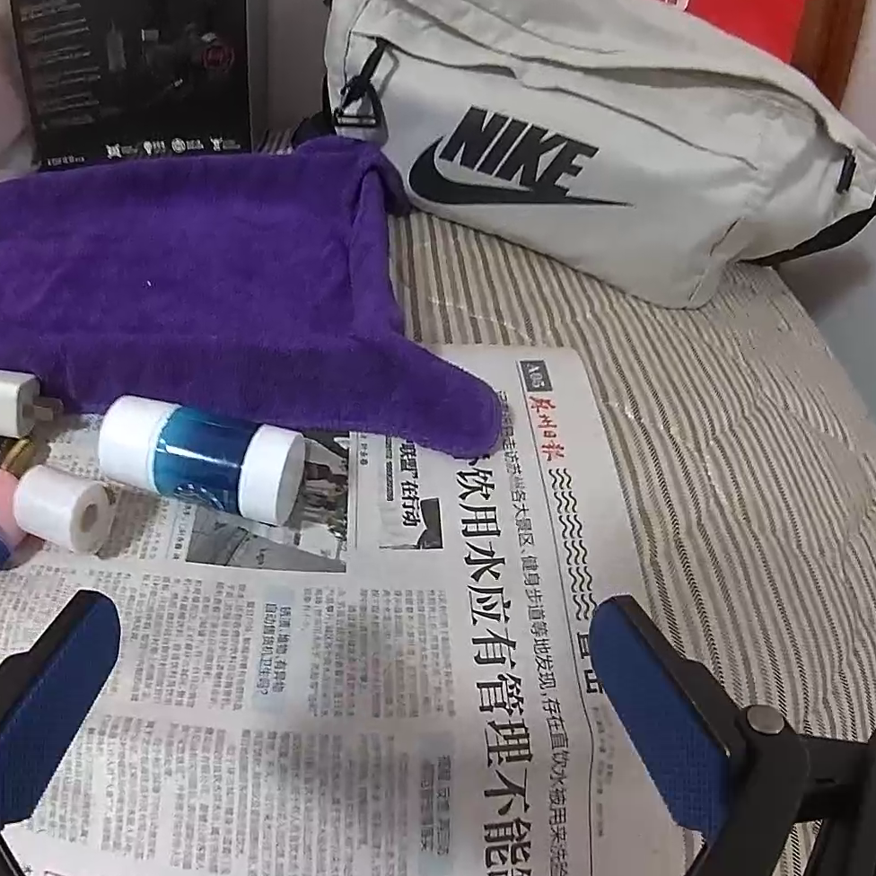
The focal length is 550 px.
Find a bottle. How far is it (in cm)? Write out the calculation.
Pixel: (221, 462)
Edges: (189, 500), (211, 414)
Apparent size = sqrt((211 - 189)^2 + (500 - 414)^2) = 89 px
True size: about 3.3 cm
Depth = focal length * true size / apparent size = 550 * 3.3 / 89 = 20.4 cm
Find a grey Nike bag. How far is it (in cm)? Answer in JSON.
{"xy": [550, 109], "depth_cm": 26.8}
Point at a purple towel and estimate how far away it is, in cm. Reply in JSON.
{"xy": [221, 284], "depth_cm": 30.0}
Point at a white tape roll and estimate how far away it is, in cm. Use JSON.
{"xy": [66, 511], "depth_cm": 17.9}
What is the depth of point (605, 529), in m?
0.20
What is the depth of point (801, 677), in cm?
16.2
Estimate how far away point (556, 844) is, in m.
0.13
